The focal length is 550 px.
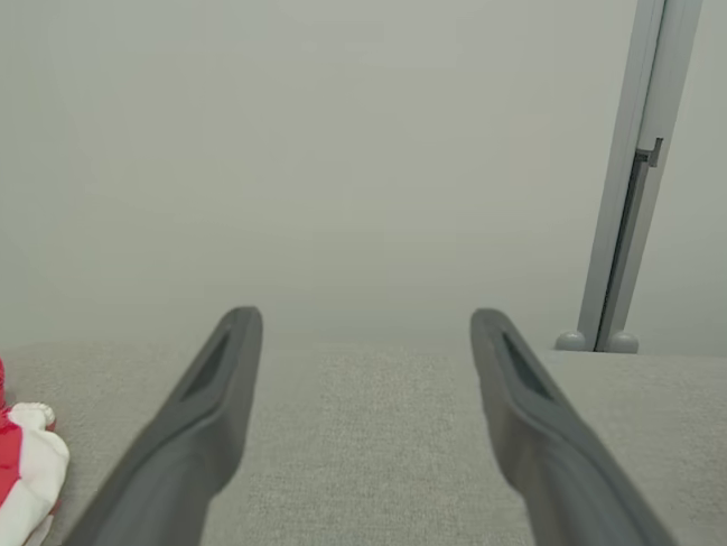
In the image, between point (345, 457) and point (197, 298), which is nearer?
point (345, 457)

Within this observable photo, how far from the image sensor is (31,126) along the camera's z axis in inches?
27.73

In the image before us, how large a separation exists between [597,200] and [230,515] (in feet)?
1.90

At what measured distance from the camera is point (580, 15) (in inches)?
23.87

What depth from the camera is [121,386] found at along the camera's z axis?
407mm

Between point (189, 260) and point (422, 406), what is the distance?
48.3cm

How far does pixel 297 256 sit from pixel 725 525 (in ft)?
1.86

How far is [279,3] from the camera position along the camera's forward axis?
0.63 meters

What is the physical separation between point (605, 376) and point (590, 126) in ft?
1.16

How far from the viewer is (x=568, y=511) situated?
0.217ft

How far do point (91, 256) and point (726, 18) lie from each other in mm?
838

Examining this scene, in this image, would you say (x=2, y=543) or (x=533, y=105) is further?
(x=533, y=105)

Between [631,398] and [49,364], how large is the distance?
0.45 meters

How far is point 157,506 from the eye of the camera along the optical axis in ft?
0.21

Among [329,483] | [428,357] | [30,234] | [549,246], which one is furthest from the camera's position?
[30,234]

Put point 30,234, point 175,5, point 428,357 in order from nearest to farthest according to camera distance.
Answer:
1. point 428,357
2. point 175,5
3. point 30,234

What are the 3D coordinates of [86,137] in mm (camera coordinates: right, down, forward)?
(-349, -170, 705)

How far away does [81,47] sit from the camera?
26.16 inches

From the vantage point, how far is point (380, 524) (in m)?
0.27

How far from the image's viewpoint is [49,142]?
0.71m

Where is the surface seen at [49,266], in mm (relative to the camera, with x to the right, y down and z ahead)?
(-438, -8, 777)

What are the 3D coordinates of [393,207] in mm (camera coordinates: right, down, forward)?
(38, -81, 704)

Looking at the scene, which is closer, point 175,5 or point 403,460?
point 403,460
